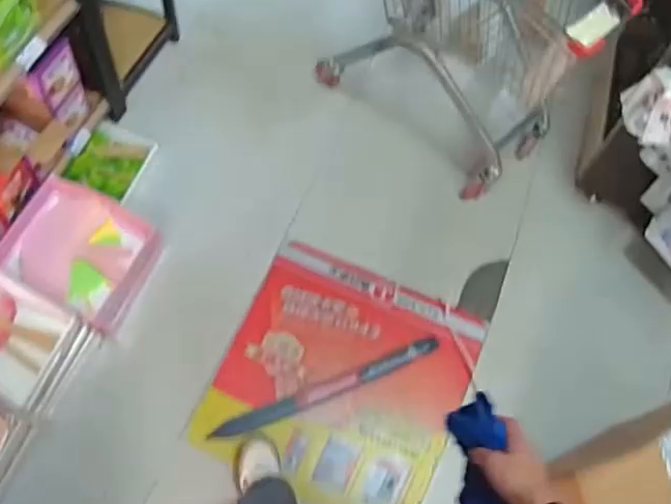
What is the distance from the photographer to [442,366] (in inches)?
59.37

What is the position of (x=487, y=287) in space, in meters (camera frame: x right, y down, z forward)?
(0.386, 0.089, 1.585)

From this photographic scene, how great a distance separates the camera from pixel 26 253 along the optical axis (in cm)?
137.6

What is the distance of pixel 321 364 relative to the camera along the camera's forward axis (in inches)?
58.35

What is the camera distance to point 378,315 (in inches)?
60.46

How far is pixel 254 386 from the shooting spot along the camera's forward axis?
145.3 cm

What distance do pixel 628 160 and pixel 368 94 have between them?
737 millimetres

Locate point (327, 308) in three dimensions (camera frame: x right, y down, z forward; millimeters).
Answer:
(-18, 137, 1554)

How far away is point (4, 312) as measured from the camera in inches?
50.05

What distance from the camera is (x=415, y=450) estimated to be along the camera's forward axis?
1.417m

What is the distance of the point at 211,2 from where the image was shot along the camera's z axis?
1930 millimetres

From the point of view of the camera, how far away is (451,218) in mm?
1645

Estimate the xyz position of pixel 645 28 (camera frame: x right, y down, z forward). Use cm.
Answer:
(98.9, -66.8, 173.1)
